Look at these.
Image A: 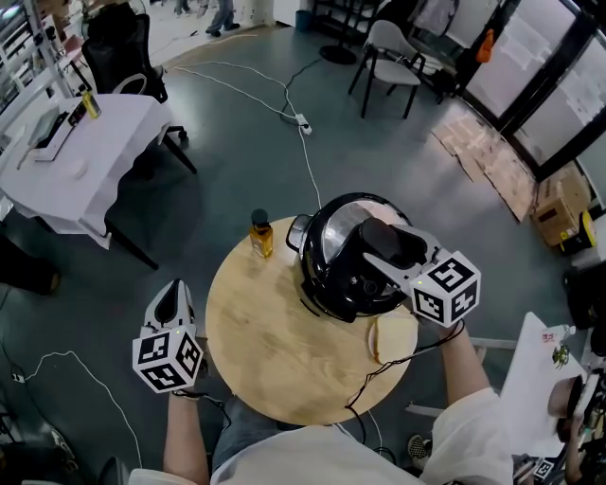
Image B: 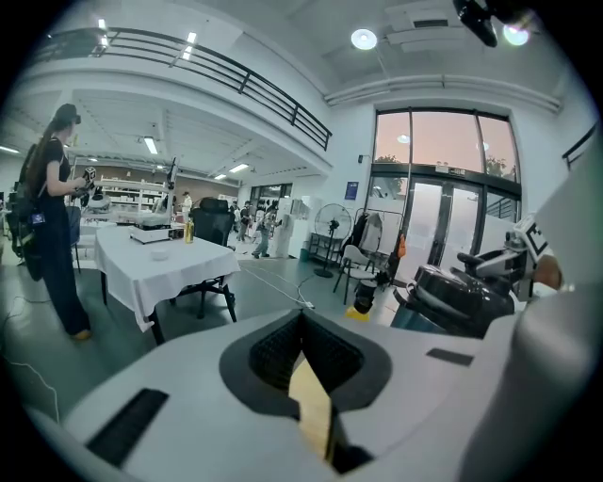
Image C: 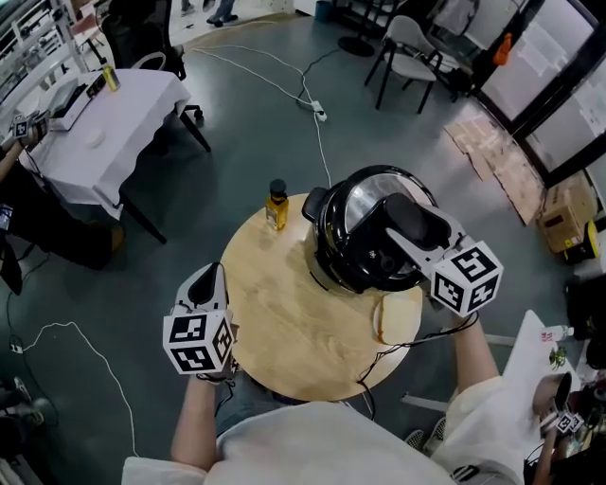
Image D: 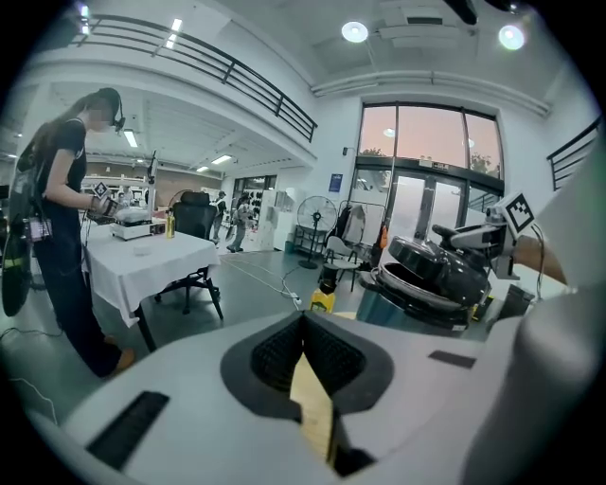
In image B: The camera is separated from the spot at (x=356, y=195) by 3.14 m.
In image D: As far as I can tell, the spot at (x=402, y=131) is 2.48 m from the camera.
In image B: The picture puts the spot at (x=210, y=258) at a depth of 0.70 m.
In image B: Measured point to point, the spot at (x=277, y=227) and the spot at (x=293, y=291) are 2.59 m apart.
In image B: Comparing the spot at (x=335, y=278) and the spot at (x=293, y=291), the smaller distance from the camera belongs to the spot at (x=293, y=291).
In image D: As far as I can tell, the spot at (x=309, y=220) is 3.24 m from the camera.
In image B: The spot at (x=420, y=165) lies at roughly 2.33 m from the camera.
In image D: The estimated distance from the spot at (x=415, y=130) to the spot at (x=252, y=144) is 4.02 m.
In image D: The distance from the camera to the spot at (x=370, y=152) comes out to 3.00 m.
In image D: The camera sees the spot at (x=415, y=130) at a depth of 2.31 m.
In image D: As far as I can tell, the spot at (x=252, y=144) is 3.15 m from the camera.
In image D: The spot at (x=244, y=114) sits 1.84 m from the camera.
